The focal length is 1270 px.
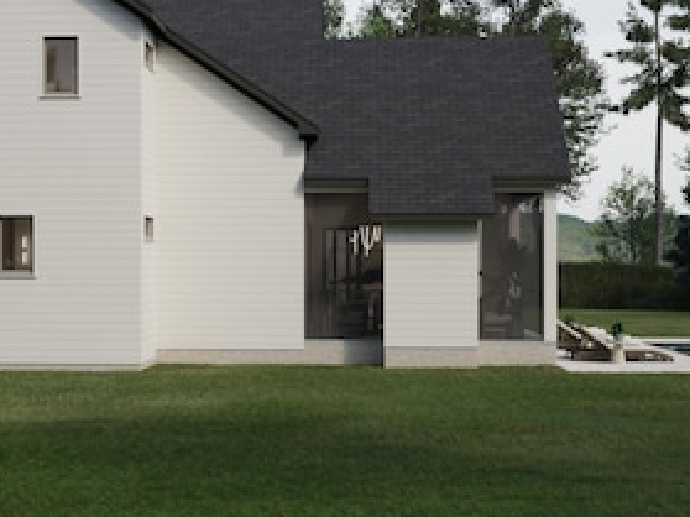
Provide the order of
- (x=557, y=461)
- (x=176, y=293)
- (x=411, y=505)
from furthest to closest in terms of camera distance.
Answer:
(x=176, y=293) → (x=557, y=461) → (x=411, y=505)

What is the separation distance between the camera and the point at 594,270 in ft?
167

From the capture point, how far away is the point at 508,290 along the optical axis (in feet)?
82.7

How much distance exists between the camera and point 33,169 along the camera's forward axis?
2242cm

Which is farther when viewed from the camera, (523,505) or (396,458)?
(396,458)

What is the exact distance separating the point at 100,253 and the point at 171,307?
2.23 metres

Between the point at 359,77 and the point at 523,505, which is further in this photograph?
the point at 359,77

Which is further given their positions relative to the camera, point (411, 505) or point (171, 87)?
point (171, 87)

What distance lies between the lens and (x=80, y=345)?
2241 cm

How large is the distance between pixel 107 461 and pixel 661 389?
1052cm

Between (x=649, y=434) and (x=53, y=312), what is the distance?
37.1ft

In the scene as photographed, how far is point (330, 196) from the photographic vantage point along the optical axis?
2458cm

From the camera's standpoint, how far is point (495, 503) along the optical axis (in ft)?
36.1

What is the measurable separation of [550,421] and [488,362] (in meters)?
7.77

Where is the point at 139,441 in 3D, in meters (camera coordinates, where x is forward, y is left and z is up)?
(14.23, 2.32, -2.07)

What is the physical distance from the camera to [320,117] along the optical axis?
84.4 ft

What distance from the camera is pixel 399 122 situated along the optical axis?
2574 cm

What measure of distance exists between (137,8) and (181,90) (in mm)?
2259

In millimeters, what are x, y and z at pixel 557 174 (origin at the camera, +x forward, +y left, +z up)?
(24016, -3972, 1579)

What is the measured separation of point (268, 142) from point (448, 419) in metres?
9.22

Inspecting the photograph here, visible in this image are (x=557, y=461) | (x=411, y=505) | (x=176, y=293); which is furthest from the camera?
(x=176, y=293)

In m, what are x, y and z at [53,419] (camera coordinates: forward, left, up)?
(16.11, 3.75, -2.07)

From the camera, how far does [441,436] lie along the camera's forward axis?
48.9 feet
